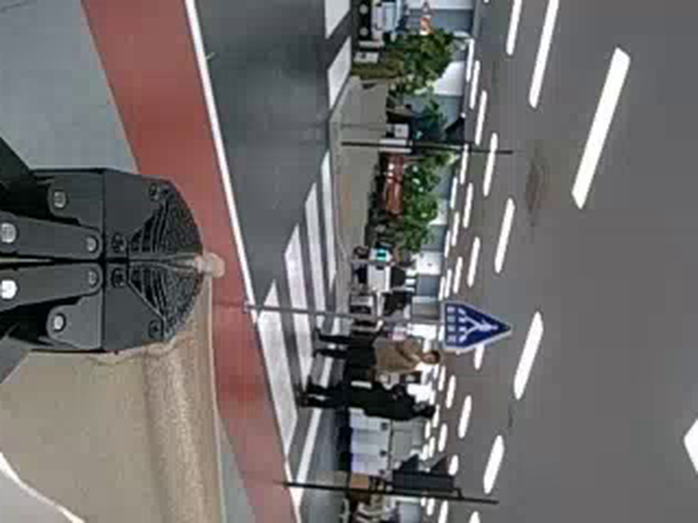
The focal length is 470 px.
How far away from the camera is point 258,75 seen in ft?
12.17

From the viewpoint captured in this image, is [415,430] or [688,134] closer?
[688,134]

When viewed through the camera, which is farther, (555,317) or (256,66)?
(555,317)

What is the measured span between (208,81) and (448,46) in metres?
7.56

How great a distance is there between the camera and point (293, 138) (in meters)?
4.86

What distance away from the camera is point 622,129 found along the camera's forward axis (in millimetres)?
3336

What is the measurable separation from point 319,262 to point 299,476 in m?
2.87

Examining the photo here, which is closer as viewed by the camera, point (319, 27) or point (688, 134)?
point (688, 134)

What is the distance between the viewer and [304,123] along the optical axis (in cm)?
530.1

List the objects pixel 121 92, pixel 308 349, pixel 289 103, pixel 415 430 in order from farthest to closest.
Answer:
pixel 415 430 > pixel 308 349 > pixel 289 103 > pixel 121 92

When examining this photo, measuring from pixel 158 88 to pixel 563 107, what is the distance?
4000 millimetres

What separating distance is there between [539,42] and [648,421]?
5.08 metres

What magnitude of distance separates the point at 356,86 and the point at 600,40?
17.283 ft

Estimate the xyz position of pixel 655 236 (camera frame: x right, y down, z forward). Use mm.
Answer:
(1863, -153, 2806)

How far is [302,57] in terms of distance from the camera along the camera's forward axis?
497.1 cm

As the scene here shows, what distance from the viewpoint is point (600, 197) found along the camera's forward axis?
3.67 metres

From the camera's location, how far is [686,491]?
7.933ft

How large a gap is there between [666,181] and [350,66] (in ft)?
20.97

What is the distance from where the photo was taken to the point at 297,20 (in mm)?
4751

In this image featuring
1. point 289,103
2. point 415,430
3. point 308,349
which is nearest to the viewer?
point 289,103

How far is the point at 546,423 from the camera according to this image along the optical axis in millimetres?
4736

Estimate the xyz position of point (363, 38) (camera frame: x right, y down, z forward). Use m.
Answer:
(0.274, -4.284, 8.987)

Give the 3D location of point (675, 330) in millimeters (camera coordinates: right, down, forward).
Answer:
(1813, 382, 2563)
